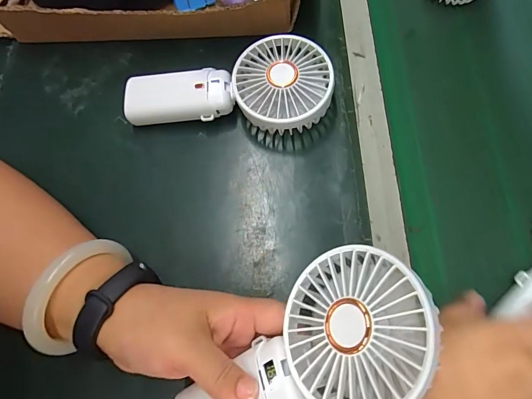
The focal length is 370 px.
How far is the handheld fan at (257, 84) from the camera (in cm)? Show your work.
Edges: (125, 85), (334, 84)
Physical span ~ 19.0 cm
Span in pixels = sqrt((334 - 125)**2 + (85 - 84)**2) = 209 px
Distance = focal length * physical span / span in pixels = 370 * 19.0 / 209 = 33.6 cm
